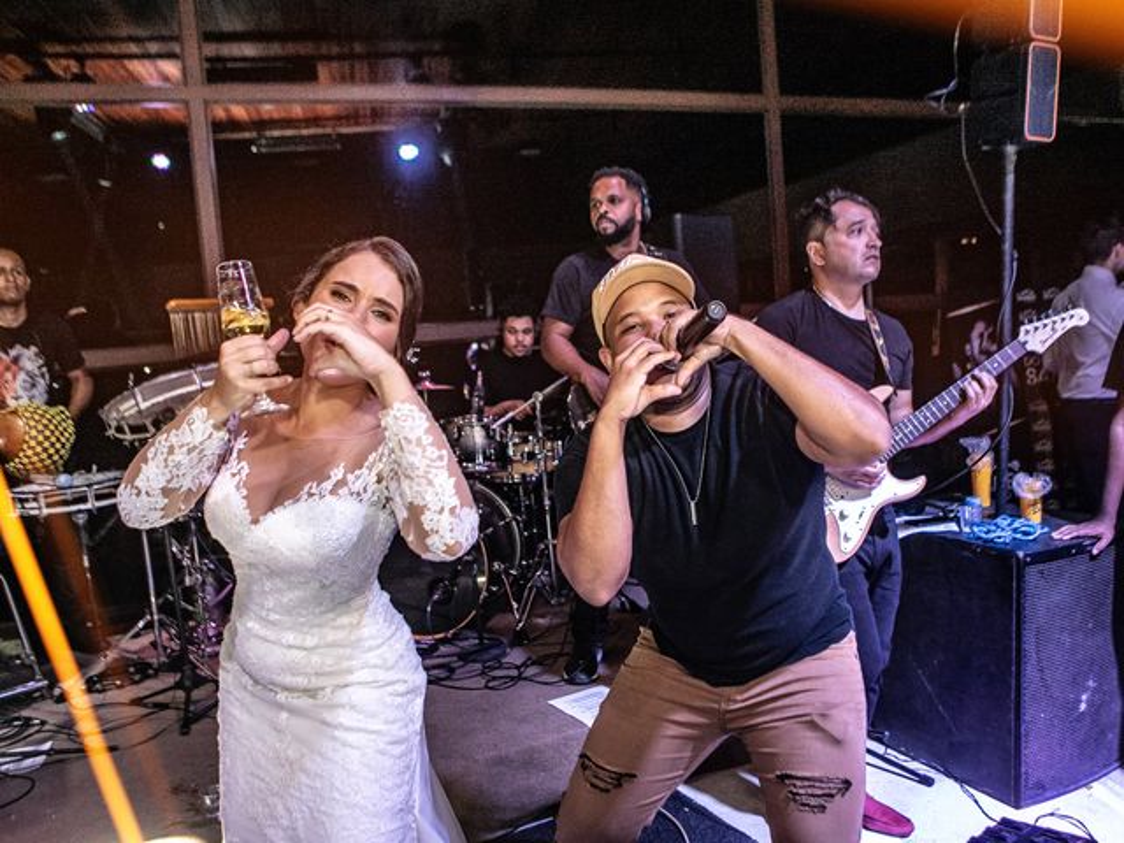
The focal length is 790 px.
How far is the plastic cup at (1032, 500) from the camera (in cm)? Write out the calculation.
Edge pixels: (1034, 477), (1031, 521)
True size ≈ 19.6 cm
Size in the image = √((1034 - 1031)² + (521 - 477)²) = 44 px
Depth = focal length × true size / size in the image = 790 × 19.6 / 44 = 351.9 cm
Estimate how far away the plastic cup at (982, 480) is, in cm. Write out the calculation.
Edge pixels: (989, 451), (987, 508)
True size ≈ 29.1 cm
Size in the image = √((989 - 987)² + (508 - 451)²) = 57 px
Depth = focal length × true size / size in the image = 790 × 29.1 / 57 = 403.3 cm
